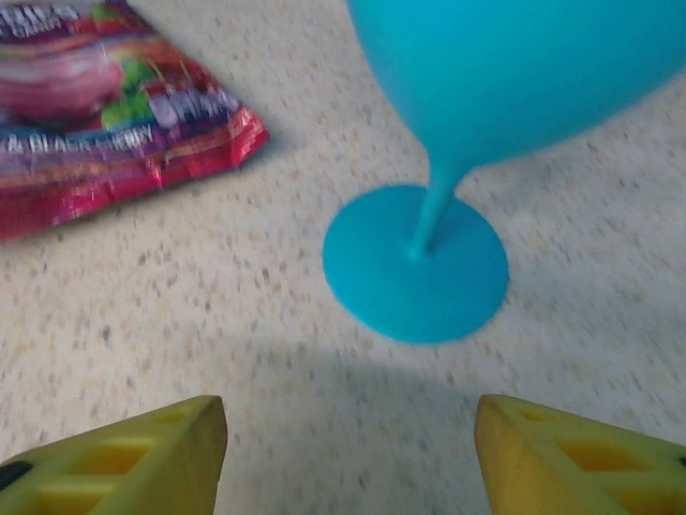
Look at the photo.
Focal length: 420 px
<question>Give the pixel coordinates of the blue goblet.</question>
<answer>(415,262)</answer>
